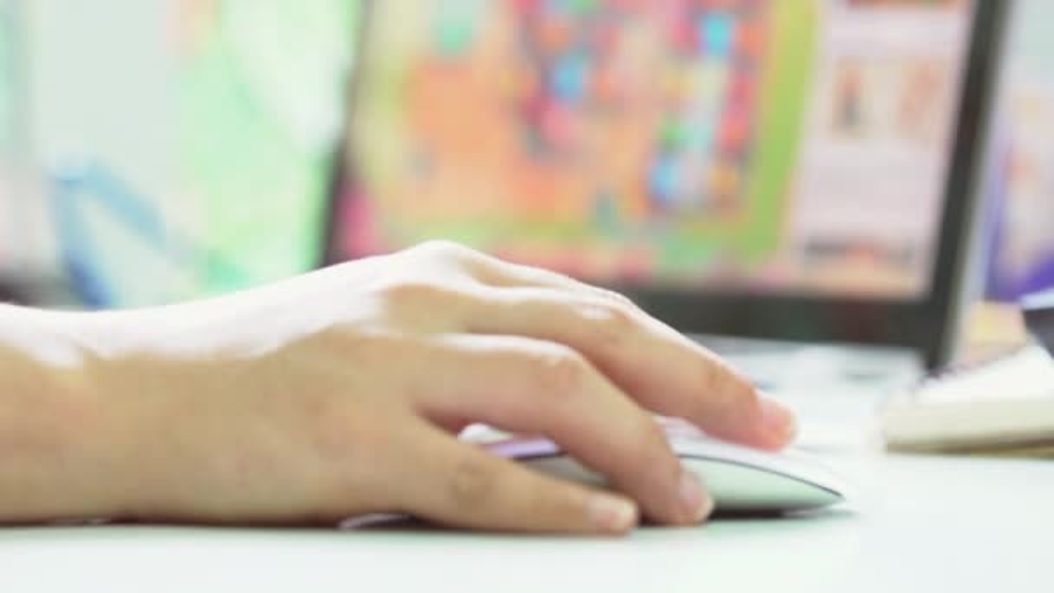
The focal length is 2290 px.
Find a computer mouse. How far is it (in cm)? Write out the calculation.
Location: (713, 470)
Edges: (487, 446), (848, 488)
Size in the image = sqrt((848 - 487)^2 + (488 - 446)^2) = 363 px
Actual size: about 8.3 cm
Depth = focal length * actual size / size in the image = 2290 * 8.3 / 363 = 52.4 cm
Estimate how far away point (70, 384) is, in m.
0.527
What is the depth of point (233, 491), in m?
0.509
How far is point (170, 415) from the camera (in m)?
0.515
